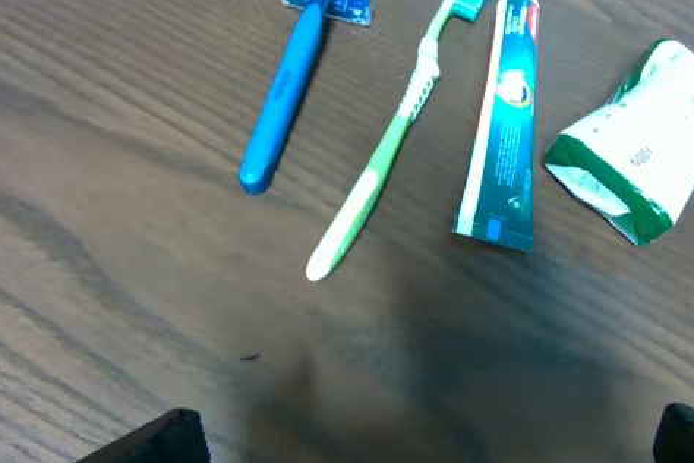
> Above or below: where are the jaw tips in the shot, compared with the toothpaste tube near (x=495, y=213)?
below
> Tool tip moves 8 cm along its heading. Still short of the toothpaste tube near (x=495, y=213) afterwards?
yes
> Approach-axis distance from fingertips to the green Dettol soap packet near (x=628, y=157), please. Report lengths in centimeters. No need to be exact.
approx. 11 cm
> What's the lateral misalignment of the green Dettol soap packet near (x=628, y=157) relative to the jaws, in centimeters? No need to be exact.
right by 8 cm
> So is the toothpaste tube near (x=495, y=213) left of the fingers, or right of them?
right
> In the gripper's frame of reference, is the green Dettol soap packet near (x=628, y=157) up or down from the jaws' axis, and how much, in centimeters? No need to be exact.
up by 3 cm
